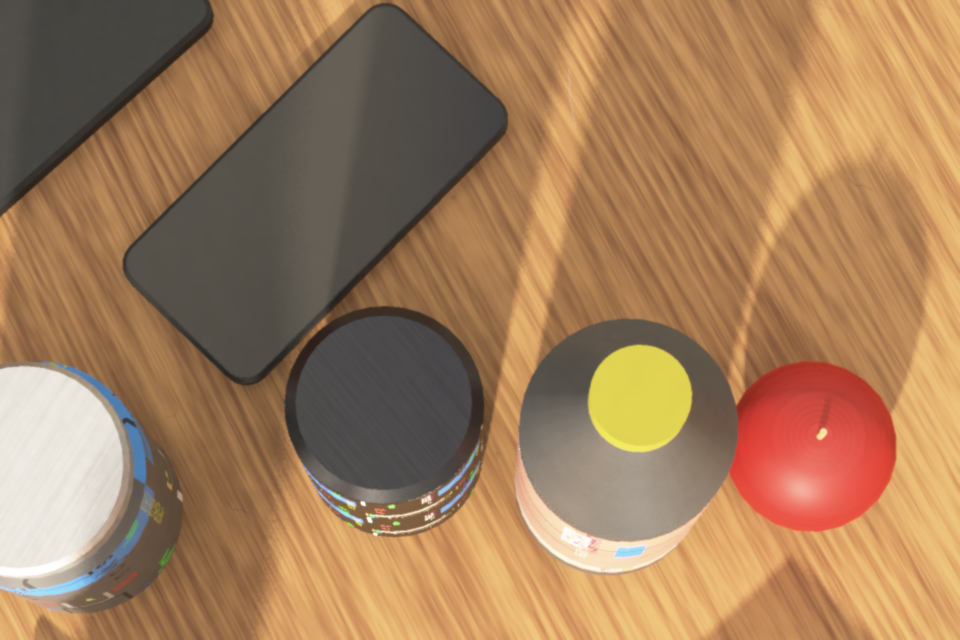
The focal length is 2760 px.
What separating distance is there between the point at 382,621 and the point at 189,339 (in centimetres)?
12.7

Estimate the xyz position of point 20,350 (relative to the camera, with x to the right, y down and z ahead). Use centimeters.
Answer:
(-17.2, 1.1, 103.6)

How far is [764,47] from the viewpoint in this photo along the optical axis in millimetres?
1056

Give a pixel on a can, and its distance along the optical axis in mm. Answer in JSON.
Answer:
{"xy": [387, 420], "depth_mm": 908}

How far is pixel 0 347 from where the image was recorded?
1.04m

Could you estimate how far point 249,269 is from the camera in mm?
1032

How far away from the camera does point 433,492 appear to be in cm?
91.2

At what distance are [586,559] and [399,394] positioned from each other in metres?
0.11

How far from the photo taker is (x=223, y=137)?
3.444 feet

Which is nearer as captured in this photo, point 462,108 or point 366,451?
point 366,451

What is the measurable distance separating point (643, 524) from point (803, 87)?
25.2cm

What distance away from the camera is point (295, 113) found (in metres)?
1.04

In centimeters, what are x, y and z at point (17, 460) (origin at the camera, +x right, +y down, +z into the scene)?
(-14.9, 4.5, 88.8)

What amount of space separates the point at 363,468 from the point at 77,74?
0.745 feet

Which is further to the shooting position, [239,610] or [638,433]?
[239,610]

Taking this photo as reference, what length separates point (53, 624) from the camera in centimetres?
101.8

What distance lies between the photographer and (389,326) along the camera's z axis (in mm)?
913

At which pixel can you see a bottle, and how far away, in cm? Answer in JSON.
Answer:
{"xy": [622, 445], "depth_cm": 81.4}

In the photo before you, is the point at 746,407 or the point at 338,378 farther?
the point at 746,407
